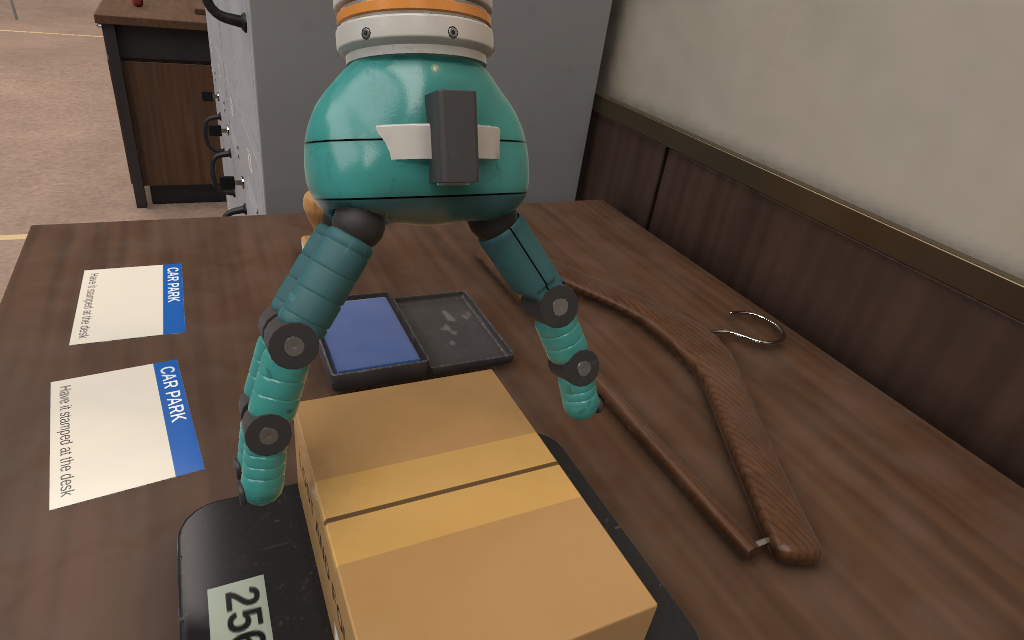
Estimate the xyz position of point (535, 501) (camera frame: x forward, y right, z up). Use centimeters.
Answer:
(27.5, 1.0, -8.0)

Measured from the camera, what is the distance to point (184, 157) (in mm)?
2753

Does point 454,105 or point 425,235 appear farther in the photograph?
point 425,235

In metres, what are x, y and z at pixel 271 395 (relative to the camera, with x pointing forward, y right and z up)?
(0.222, -0.086, -0.027)

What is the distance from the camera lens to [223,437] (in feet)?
1.283

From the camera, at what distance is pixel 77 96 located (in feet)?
13.413

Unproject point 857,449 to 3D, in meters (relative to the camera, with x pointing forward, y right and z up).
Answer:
(0.463, 0.257, -0.097)

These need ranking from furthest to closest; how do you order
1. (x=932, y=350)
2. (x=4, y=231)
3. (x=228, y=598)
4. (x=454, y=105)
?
(x=4, y=231) → (x=932, y=350) → (x=228, y=598) → (x=454, y=105)

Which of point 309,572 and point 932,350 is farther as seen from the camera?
point 932,350

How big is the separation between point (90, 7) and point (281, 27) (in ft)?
28.324

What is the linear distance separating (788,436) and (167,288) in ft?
1.702

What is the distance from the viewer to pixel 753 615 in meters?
0.329

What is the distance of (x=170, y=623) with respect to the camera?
0.286 m

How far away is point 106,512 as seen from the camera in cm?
33.3

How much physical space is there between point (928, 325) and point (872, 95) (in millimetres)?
206

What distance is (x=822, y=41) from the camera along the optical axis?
0.581 metres

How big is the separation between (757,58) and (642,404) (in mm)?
411

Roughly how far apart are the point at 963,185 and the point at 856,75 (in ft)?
0.458

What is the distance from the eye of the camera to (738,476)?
0.416 m

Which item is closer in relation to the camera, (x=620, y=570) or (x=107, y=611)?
(x=620, y=570)

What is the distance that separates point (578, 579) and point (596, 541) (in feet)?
0.070

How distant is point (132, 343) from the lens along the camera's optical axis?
461 millimetres

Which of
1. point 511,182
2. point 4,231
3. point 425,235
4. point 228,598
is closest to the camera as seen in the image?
point 511,182
